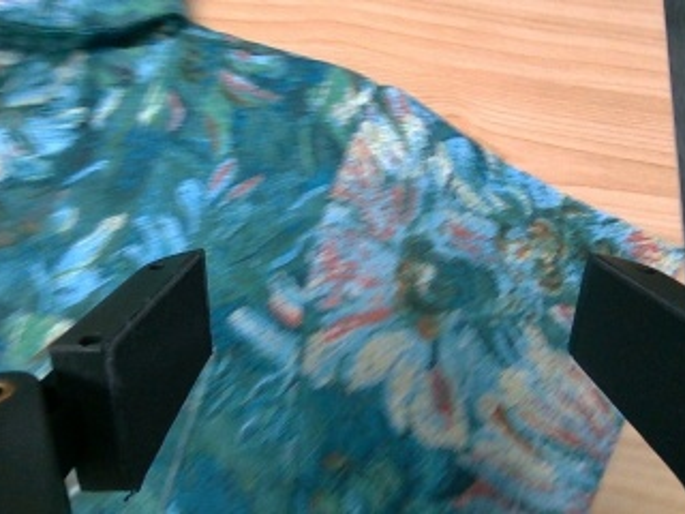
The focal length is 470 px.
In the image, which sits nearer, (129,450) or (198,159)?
(129,450)

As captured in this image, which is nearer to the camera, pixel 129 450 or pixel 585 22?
pixel 129 450

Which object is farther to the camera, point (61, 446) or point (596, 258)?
point (596, 258)

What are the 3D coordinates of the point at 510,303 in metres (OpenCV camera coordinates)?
(0.053, 0.015, 0.147)

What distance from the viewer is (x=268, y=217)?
0.517ft

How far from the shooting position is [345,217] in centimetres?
15.3

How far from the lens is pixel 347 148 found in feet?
0.526

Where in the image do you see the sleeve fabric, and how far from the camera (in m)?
[405, 279], 0.148 m

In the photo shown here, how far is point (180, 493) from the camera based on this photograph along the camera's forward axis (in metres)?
0.123

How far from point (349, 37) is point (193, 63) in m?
0.067

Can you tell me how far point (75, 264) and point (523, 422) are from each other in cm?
15.0

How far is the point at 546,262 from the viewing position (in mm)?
153

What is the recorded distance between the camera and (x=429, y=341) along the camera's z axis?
0.453ft

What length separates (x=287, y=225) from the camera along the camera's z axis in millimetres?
154

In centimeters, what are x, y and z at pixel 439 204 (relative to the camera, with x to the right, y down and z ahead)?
(3.3, -1.8, 15.8)

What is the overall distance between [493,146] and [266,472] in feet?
0.441

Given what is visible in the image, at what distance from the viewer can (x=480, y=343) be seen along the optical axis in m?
0.138

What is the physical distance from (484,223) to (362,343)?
2.33 inches
